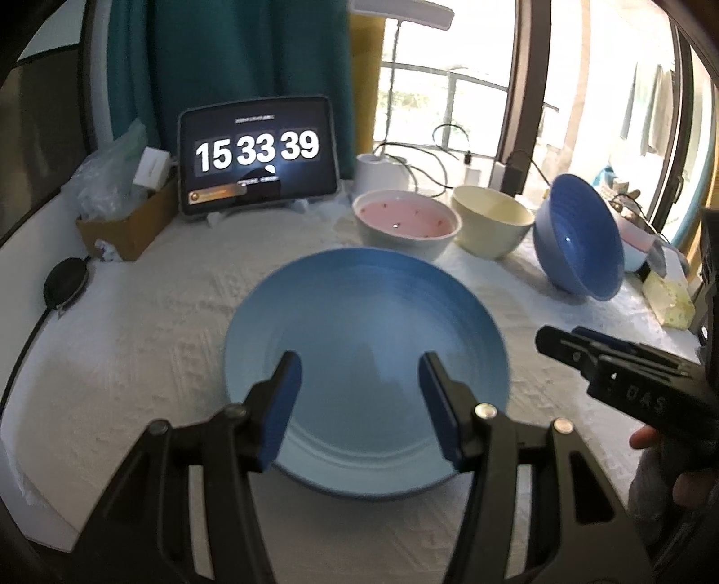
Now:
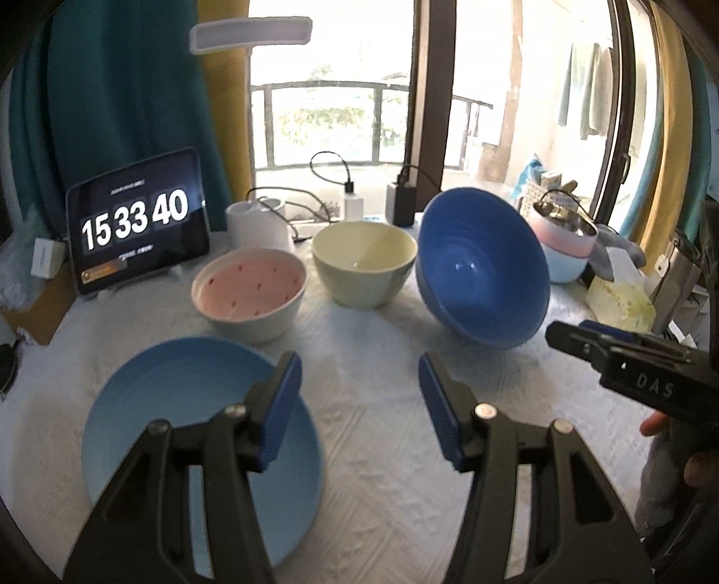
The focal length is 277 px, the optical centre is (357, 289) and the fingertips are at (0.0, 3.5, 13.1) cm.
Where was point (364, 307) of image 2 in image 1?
[487, 257]
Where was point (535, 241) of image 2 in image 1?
[616, 230]
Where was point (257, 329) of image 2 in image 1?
[424, 251]
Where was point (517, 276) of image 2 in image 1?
[600, 255]
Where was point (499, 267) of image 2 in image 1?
[587, 246]
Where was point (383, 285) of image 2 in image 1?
[510, 240]
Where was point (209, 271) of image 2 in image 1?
[360, 202]
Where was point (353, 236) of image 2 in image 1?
[478, 199]
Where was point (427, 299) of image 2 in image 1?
[540, 258]
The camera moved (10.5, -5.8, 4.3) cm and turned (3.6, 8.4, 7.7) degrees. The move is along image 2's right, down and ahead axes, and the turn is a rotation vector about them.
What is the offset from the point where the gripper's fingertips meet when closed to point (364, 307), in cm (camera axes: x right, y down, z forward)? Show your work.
In image 1: (487, 257)
Lens distortion: too large to triangulate
Estimated depth ≈ 29.6 cm
Right of the camera = (x - centre x) · depth / focal length = (364 - 357) · 29.6 / 277 = 0.7 cm
Down from the camera = (y - centre y) · depth / focal length = (307 - 289) · 29.6 / 277 = 1.9 cm
From the fingertips = (right, down, depth) - fingertips = (0.7, 1.9, 29.6) - (0.0, 3.5, 13.1) = (0.7, -1.6, 16.5) cm
Between the fingers? no
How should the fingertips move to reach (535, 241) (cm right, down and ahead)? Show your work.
In image 1: (616, 230)
Lens distortion: too large to triangulate
Estimated depth ≈ 25.9 cm
Right of the camera ≈ 19.9 cm
Down from the camera ≈ -5.4 cm
From the fingertips = (right, down, depth) - fingertips = (19.9, -5.4, 25.9) - (0.0, 3.5, 13.1) = (19.9, -8.9, 12.8) cm
Between the fingers? no
